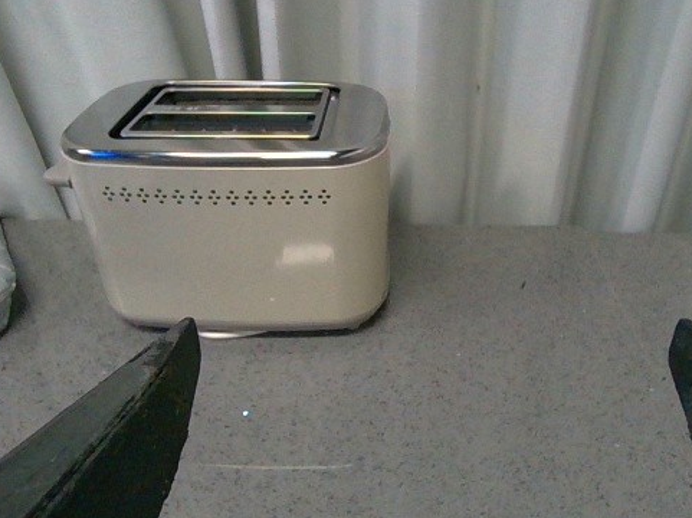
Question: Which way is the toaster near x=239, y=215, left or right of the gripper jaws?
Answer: left

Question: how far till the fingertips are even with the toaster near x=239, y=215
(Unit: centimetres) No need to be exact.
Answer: 29

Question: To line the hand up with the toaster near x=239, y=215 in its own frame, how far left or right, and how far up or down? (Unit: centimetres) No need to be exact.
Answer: left by 11 and down by 15

